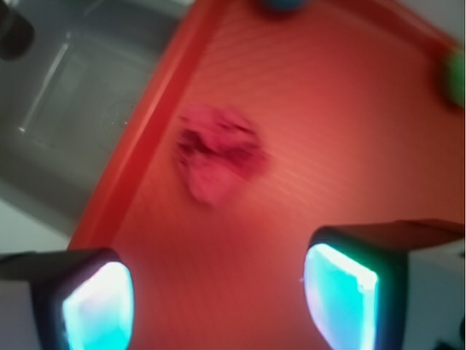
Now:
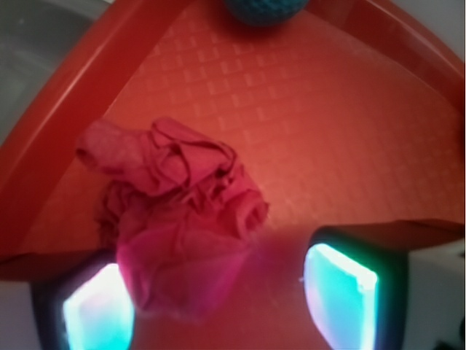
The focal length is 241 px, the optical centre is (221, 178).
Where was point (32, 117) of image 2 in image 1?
[158, 81]
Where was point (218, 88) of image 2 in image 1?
[259, 54]
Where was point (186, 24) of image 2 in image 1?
[234, 14]
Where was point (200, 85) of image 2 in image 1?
[248, 53]
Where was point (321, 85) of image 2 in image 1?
[324, 46]
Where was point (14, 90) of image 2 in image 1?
[99, 71]
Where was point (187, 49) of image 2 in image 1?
[237, 31]
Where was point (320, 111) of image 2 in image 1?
[324, 63]
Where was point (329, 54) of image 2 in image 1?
[328, 24]
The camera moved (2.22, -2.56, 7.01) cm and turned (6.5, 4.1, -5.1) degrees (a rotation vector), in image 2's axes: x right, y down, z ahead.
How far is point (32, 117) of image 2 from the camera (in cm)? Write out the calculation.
Match in image 1: (158, 81)
Lens distortion: too large to triangulate
Depth by eye ≈ 8.0 cm
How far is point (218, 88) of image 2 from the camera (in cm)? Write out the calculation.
Match in image 1: (259, 54)
Lens distortion: small
Corrected for the turn = (259, 54) rotated by (-6.5, -4.1, 5.1) degrees = (249, 91)
Shift in x = 249 − 218 = 31 px
Pixels from centre = 249 − 221 = 28 px
Depth = (focal length × move right − pixels from centre × move ahead) ÷ shift = (241 × 2.22 − 28 × 7.01) ÷ 31 = (535.02 − 196.28) ÷ 31 = 338.74 ÷ 31 = 10.9 cm
